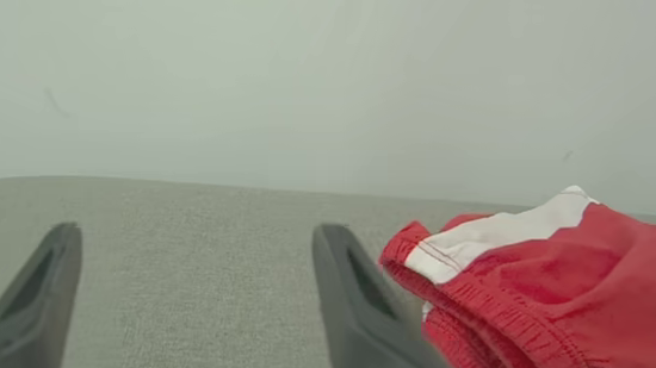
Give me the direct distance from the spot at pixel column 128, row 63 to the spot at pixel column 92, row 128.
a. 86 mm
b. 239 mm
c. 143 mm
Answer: a. 86 mm
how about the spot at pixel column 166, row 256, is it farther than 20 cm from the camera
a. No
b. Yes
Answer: b. Yes
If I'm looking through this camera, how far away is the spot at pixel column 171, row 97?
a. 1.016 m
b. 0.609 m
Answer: b. 0.609 m
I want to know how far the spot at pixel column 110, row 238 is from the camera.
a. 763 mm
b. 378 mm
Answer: b. 378 mm
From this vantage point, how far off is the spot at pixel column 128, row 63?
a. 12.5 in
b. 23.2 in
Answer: b. 23.2 in
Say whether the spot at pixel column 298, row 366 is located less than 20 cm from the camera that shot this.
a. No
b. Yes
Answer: a. No
